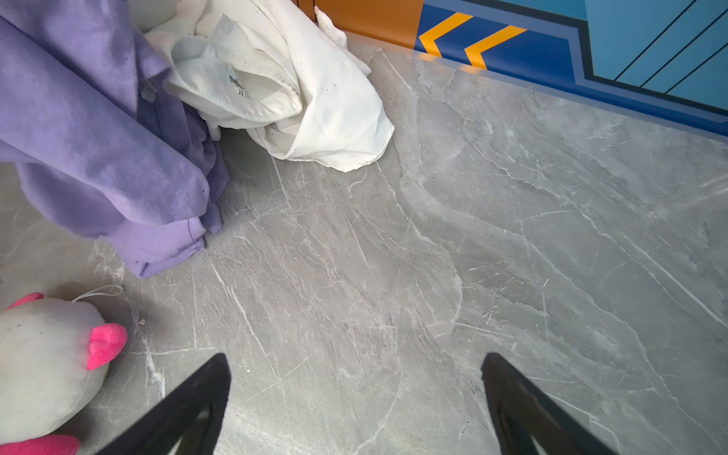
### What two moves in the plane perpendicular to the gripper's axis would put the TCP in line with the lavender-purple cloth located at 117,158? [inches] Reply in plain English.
Aligning the claw with the lavender-purple cloth located at 117,158 in the gripper's frame takes 6.6 in to the left and 1.7 in up.

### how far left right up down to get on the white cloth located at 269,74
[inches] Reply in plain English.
The end effector points straight at the white cloth located at 269,74 after shifting 3.9 in to the left and 3.7 in up.

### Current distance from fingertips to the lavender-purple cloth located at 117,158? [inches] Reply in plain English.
Distance from the claw tips to the lavender-purple cloth located at 117,158 is estimated at 8.3 in.

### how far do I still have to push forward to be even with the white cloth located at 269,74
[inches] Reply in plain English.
The axial distance from the jaws to the white cloth located at 269,74 is 11.1 in.

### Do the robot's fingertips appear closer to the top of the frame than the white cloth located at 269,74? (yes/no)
No.

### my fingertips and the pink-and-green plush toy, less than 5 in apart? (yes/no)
no

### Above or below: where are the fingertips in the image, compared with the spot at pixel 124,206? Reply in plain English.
The fingertips appear below the spot at pixel 124,206 in the image.

